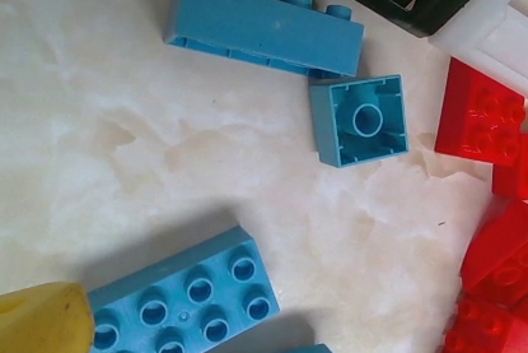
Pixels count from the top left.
For someone being photographed and looking back at this camera, is the light blue lego at pixel (x=168, y=312) on their left or right?
Answer:
right
Would turning the camera right reduce the error in centring the square blue brick at pixel (x=360, y=128)?
Answer:
yes
To slide the light blue lego at pixel (x=168, y=312) away from the centre of the photo, which side of it should you push on, right or left?
Answer:
right
Sorting by position in the frame with the lowest in the image listed first, which of the square blue brick at pixel (x=360, y=128) or the light blue lego at pixel (x=168, y=312) comes first?
Answer:
the light blue lego
